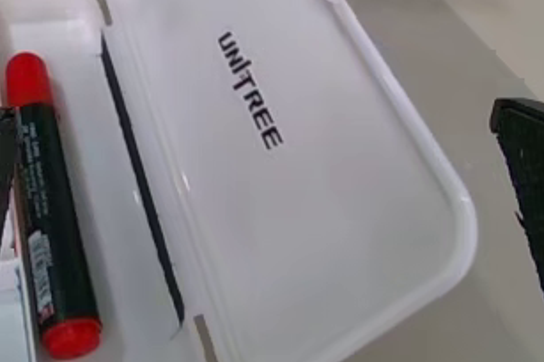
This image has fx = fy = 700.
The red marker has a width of 0.7 inches.
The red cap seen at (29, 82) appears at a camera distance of 10.9 inches.
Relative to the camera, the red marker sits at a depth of 8.5 inches.
